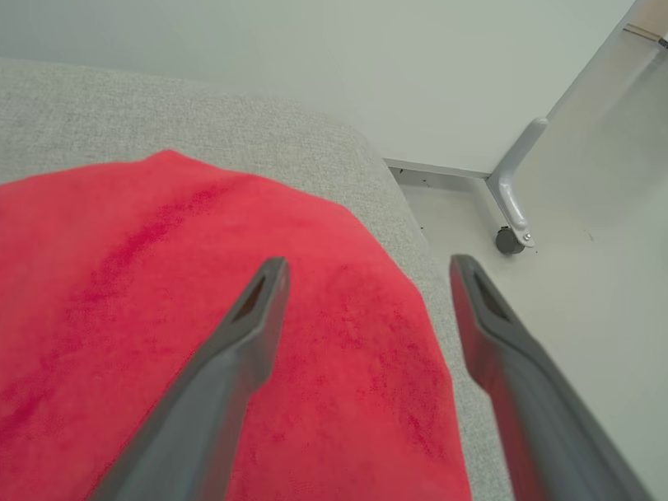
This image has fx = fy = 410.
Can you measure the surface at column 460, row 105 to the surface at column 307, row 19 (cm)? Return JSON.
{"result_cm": 36.0}
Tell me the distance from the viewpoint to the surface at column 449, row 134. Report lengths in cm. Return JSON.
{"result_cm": 83.9}
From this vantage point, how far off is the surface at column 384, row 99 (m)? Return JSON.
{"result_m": 0.802}
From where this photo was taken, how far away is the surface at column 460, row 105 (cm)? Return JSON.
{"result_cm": 81.6}
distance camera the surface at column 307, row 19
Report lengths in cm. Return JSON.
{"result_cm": 63.5}
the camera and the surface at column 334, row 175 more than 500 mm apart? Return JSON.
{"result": false}
